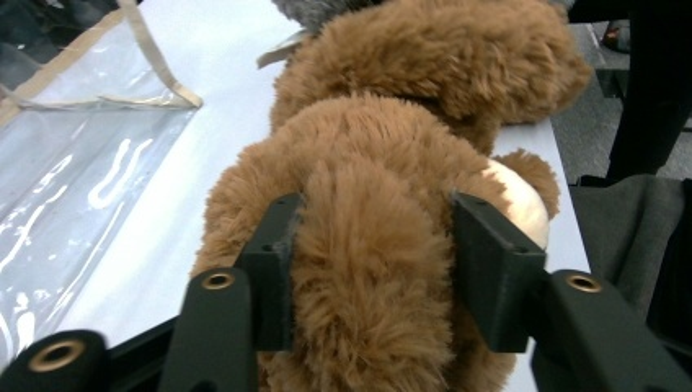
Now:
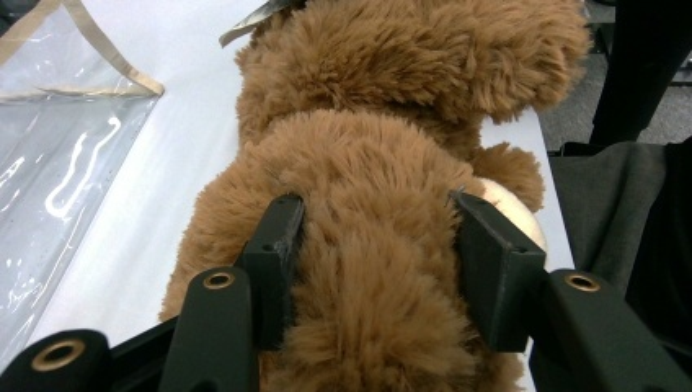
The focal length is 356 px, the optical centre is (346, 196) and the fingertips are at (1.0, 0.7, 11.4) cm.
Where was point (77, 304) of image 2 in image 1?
[110, 291]
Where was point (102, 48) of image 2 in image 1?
[153, 60]
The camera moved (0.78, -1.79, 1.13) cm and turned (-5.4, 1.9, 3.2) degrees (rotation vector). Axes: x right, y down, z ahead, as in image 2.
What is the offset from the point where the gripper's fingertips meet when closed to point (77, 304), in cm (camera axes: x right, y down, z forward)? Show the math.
Match in image 1: (110, 291)
Lens distortion: small
Corrected for the turn = (110, 291) rotated by (5.4, -1.9, -3.2) degrees = (103, 271)
Parallax in y = 271 − 304 = -33 px
Pixels from centre = 271 − 196 = 75 px
Depth = (focal length × move down − pixels from centre × move ahead) / parallax = (356 × (-1.79) − 75 × 1.13) / (-33) = (-637.24 − 84.75) / (-33) = -721.99 / (-33) = 21.9 cm
Right of the camera ≈ -16.8 cm
Down from the camera ≈ 6.8 cm
Offset = (right, down, depth) − fingertips = (-16.8, 6.8, 21.9) − (1.0, 0.7, 11.4) = (-17.8, 6.1, 10.5) cm
Would closing now pinch that exact spot? no
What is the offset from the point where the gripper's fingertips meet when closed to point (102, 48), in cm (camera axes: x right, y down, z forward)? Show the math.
Match in image 1: (153, 60)
Lens distortion: small, but there's too little parallax to triangulate reliably
Depth by eye ≈ 24.8 cm
Right of the camera ≈ -17.3 cm
Down from the camera ≈ -10.5 cm
Offset = (right, down, depth) − fingertips = (-17.3, -10.5, 24.8) − (1.0, 0.7, 11.4) = (-18.3, -11.2, 13.4) cm
Would closing now pinch that exact spot? no
